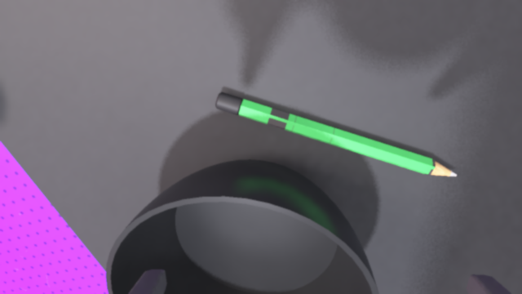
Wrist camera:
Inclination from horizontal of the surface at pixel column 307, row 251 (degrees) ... 0°
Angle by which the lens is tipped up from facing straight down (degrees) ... 26°
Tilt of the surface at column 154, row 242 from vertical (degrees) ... 16°
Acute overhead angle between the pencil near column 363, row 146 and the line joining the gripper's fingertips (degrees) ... 16°
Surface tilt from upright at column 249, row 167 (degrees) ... 14°
